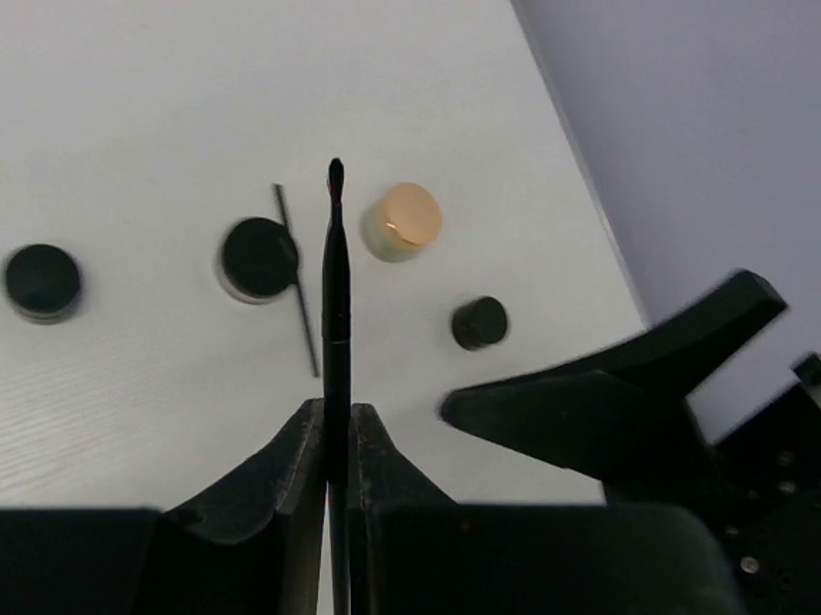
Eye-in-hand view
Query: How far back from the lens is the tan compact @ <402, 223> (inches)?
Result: 18.0 in
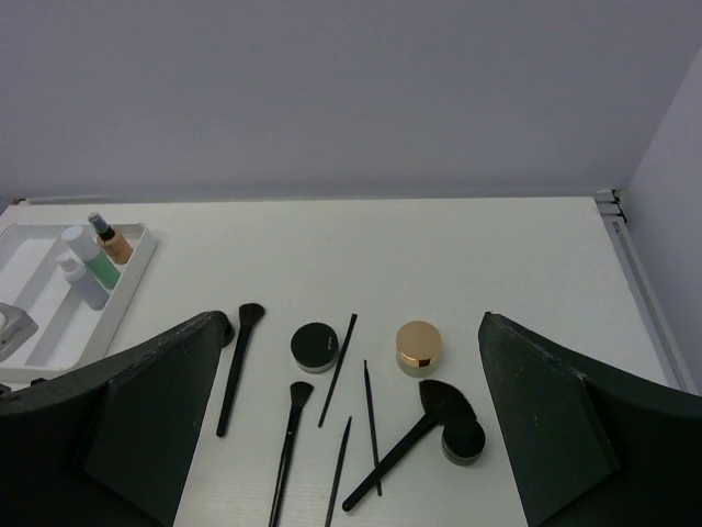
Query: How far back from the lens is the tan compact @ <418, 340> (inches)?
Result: 20.6 in
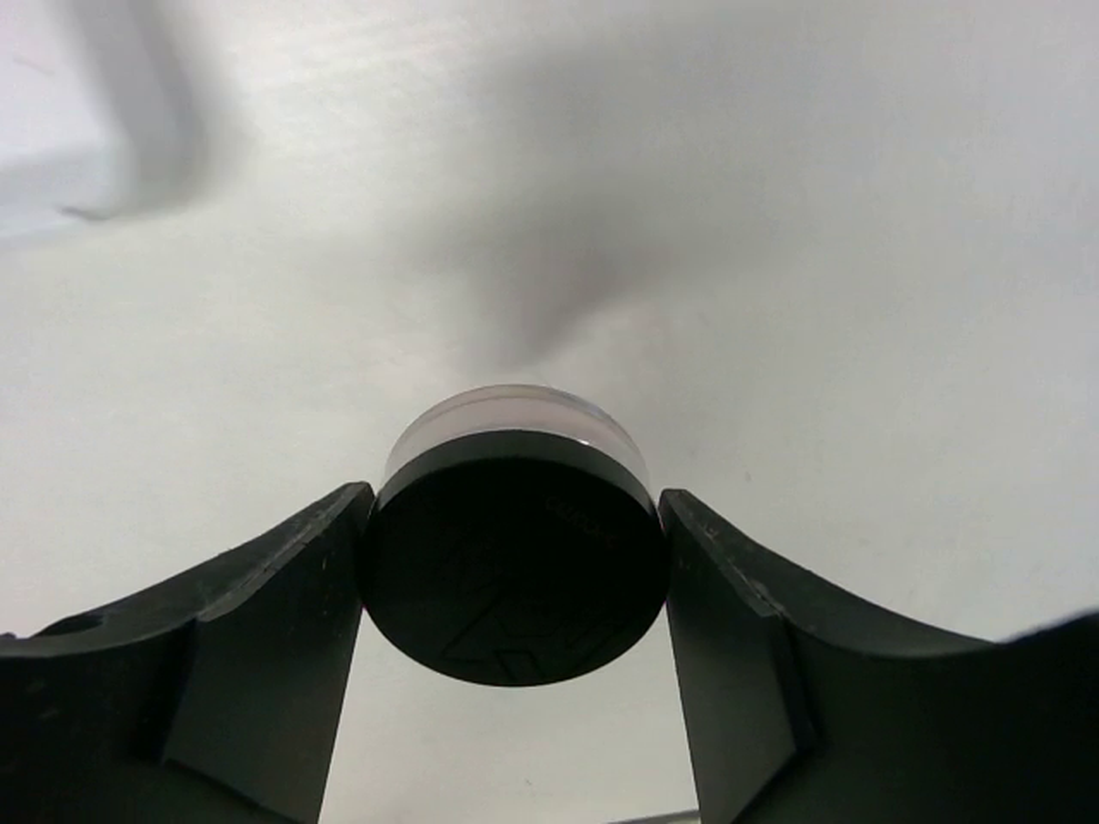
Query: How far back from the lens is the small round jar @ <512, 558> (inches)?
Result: 5.0 in
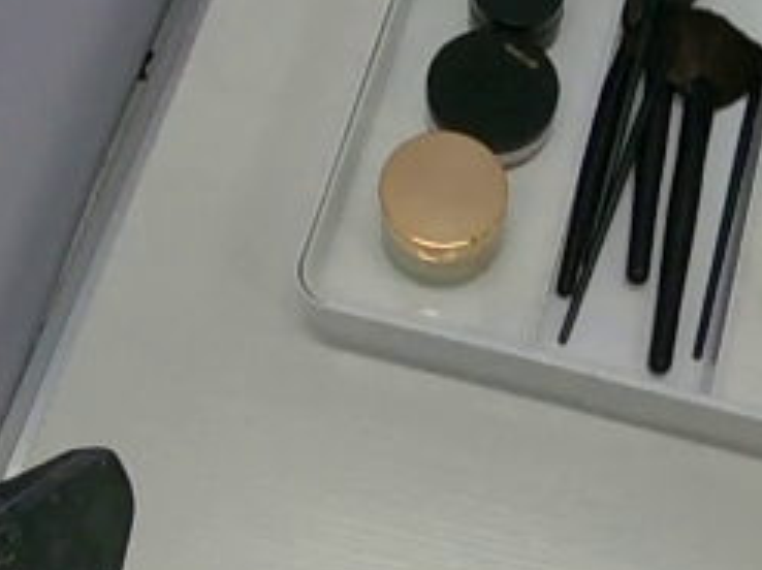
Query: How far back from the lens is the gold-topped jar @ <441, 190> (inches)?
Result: 20.7 in
